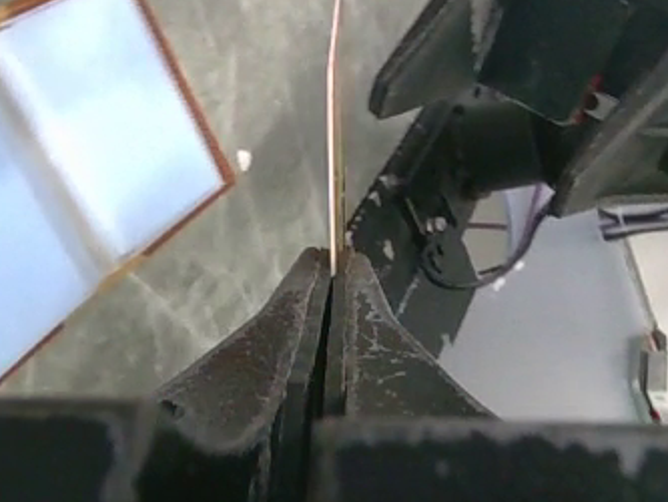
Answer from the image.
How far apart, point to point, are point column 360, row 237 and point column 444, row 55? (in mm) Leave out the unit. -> 208
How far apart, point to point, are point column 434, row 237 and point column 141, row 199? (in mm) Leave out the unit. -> 238
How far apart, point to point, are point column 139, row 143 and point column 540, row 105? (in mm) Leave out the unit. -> 151
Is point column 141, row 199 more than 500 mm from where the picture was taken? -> Nope
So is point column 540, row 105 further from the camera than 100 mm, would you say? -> Yep
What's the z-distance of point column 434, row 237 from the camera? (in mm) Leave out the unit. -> 495
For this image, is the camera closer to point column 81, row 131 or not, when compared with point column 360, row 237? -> Yep
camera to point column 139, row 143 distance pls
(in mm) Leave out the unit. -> 300
